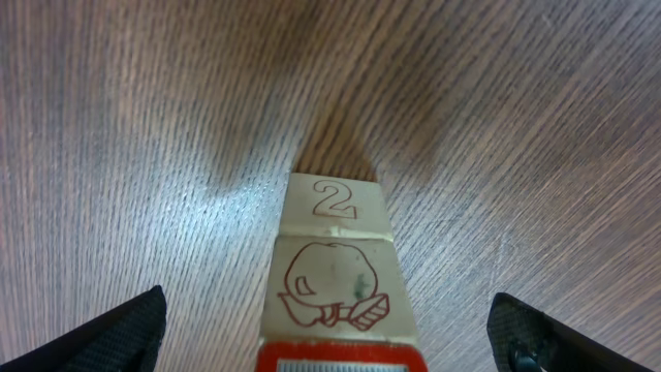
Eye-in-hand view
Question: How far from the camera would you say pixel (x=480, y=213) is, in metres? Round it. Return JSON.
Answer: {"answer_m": 0.12}

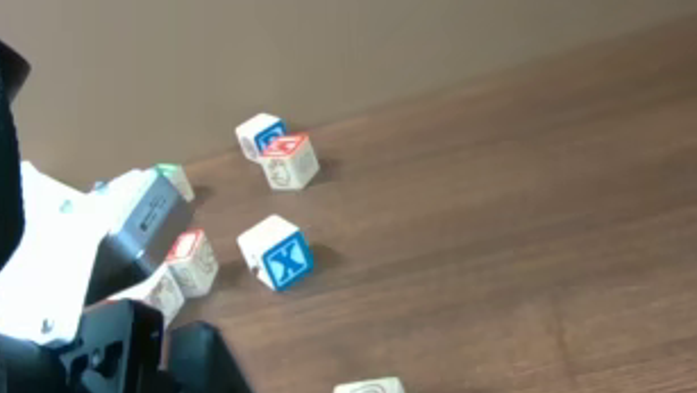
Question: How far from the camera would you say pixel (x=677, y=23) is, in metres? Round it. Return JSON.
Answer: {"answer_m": 0.60}

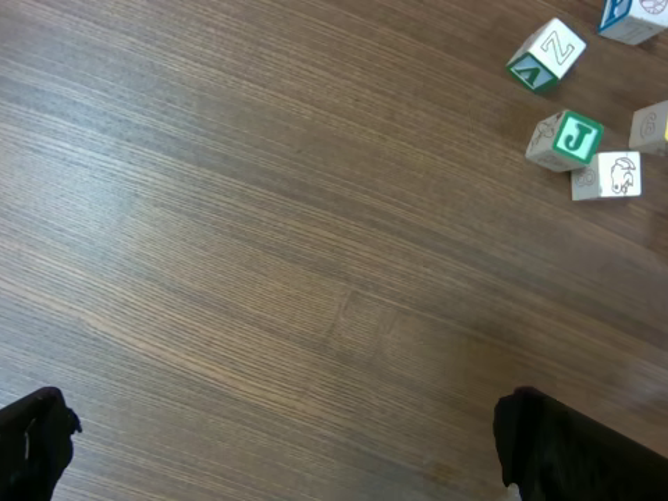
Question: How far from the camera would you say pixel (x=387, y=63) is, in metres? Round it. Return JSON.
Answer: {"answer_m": 0.33}

